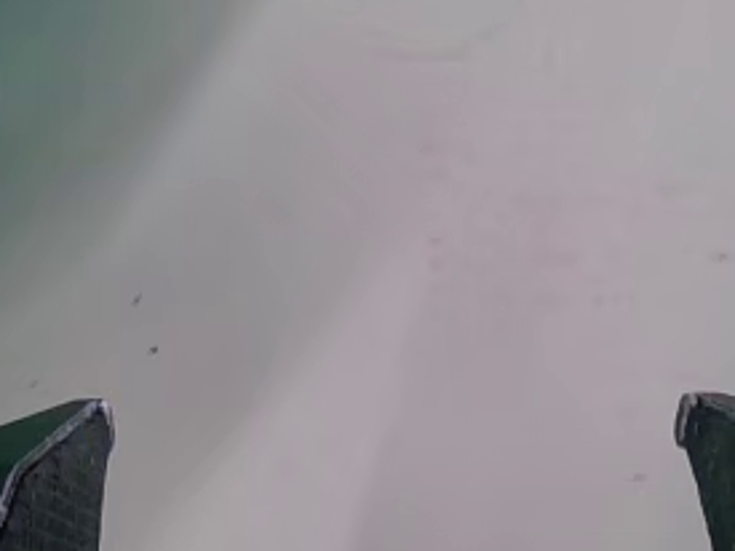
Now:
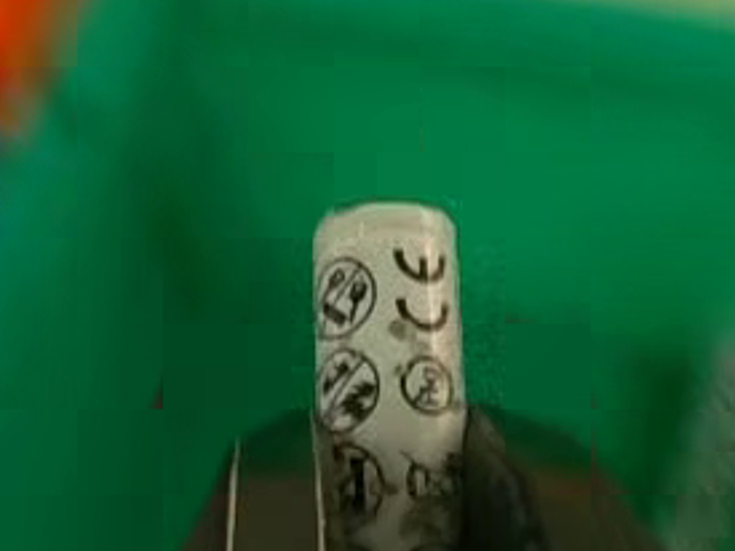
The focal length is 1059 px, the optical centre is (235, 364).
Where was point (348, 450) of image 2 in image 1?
on the gripper
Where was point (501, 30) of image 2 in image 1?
out of view
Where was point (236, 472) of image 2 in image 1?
on the gripper
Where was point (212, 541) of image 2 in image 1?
on the gripper
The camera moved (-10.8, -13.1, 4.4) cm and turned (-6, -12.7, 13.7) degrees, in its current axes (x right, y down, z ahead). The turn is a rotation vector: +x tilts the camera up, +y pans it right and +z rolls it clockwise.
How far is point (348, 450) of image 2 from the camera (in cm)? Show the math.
In image 1: it moves with the camera, so can't triangulate
Estimated depth ≈ 8.7 cm
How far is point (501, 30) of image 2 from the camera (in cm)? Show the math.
In image 1: out of view, so can't triangulate
Estimated depth ≈ 14.1 cm
